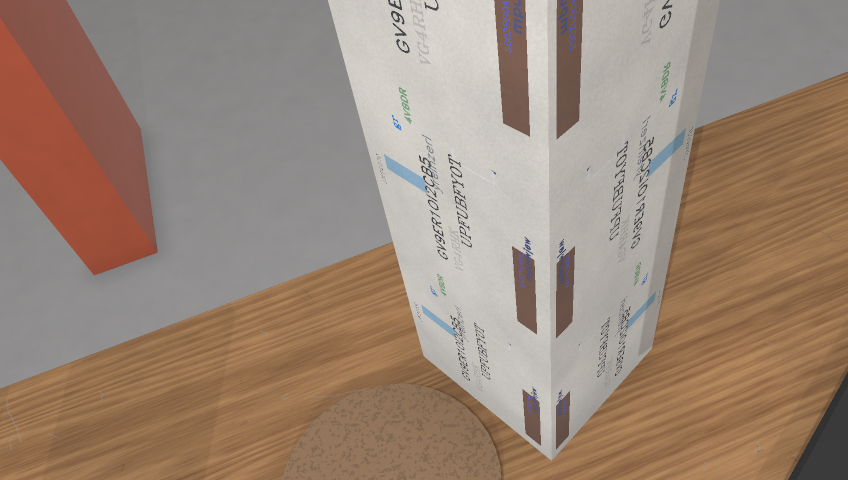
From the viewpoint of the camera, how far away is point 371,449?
279 mm

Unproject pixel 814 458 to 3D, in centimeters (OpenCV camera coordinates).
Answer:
(13.8, 7.7, 24.6)

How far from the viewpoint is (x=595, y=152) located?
0.541 ft

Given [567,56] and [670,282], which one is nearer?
[567,56]

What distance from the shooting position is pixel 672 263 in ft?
1.056

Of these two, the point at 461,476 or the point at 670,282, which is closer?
the point at 461,476

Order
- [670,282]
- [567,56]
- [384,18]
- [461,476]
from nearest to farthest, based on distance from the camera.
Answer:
[567,56] → [384,18] → [461,476] → [670,282]

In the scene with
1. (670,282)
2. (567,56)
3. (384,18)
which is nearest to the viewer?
(567,56)

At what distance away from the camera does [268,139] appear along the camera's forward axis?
162.7 cm

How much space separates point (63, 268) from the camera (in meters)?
1.443

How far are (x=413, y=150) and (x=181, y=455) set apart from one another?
0.598 feet

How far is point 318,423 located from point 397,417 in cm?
3.3

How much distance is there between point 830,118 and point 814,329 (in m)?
0.139

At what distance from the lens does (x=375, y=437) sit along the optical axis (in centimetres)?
28.2

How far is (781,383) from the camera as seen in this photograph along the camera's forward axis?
10.89 inches

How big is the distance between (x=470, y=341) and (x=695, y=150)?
0.623 feet

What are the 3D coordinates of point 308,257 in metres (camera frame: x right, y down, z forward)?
(-0.227, 0.034, 1.366)

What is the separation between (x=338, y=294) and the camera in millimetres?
338

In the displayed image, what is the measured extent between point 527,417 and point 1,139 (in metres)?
1.180

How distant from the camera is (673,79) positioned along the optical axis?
0.578ft

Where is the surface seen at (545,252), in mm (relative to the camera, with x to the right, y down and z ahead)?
(31, 3, 176)

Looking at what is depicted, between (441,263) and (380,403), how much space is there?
0.091m

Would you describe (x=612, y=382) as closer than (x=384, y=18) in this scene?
No
